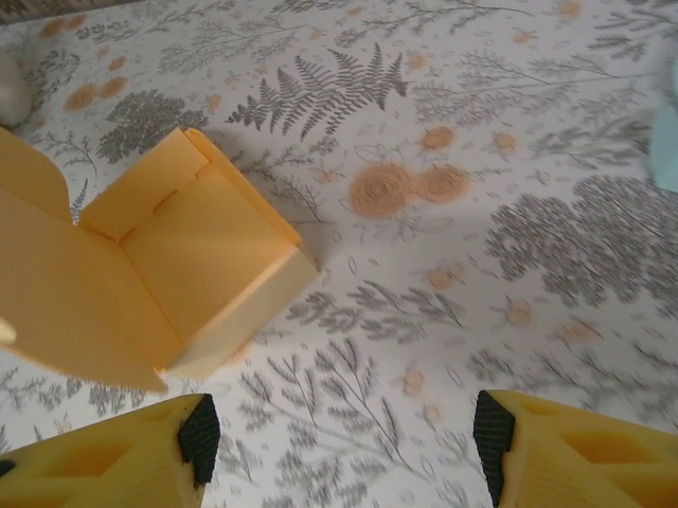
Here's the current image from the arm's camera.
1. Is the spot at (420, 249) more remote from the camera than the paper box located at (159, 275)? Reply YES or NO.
NO.
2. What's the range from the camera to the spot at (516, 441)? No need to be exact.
7 cm.
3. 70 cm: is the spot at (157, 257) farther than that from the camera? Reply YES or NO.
NO.
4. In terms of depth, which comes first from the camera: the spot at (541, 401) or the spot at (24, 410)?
The spot at (541, 401).
